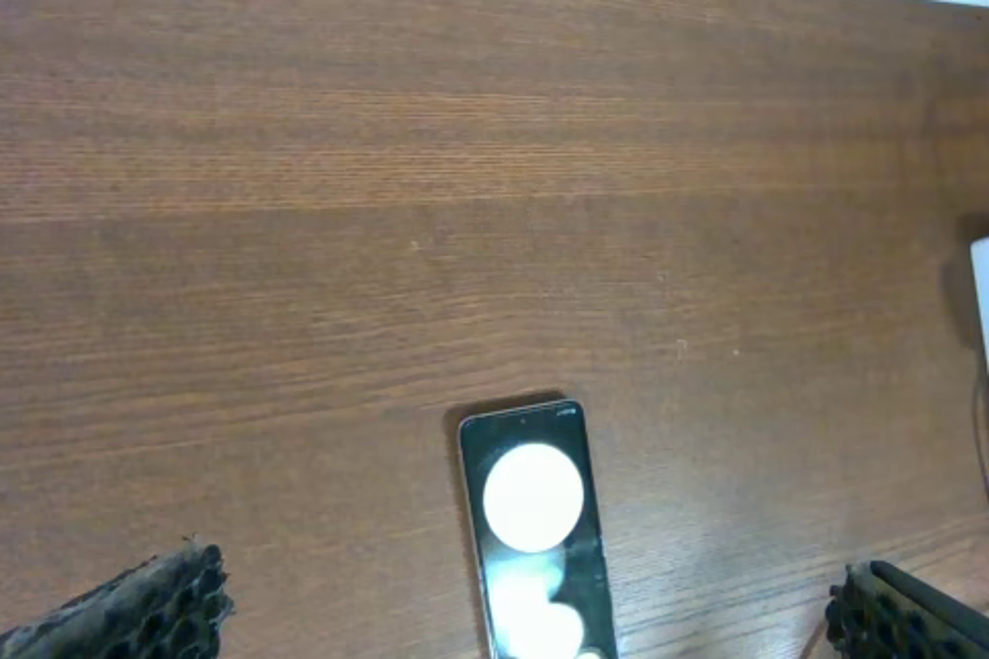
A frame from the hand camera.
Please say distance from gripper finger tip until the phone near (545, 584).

10.6 in

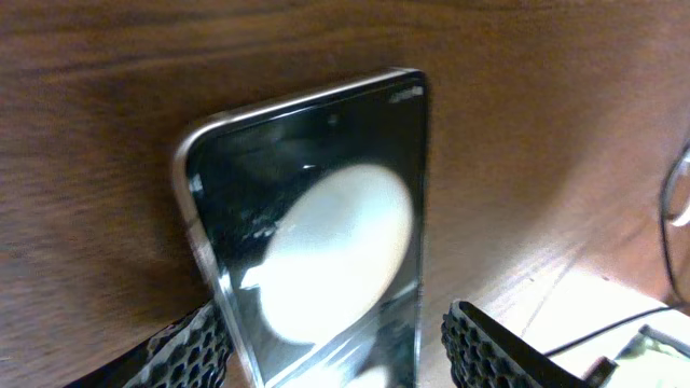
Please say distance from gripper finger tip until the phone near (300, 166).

1.7 in

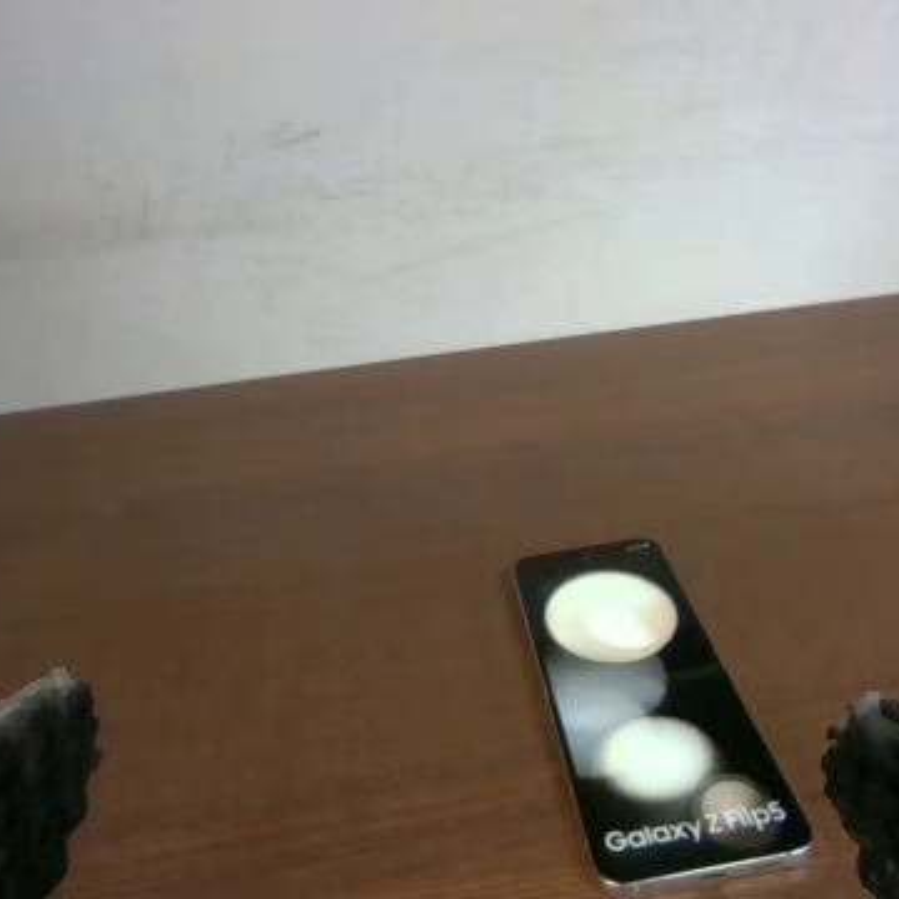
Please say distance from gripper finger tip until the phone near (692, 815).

8.0 in

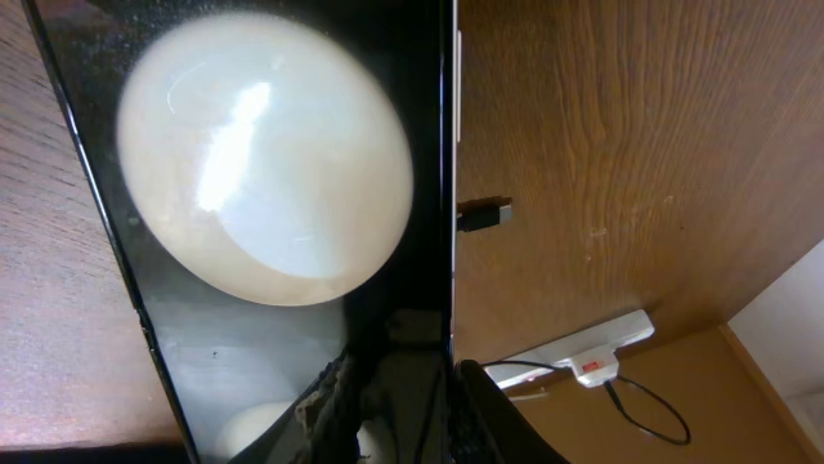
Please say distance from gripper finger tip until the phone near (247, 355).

1.4 in

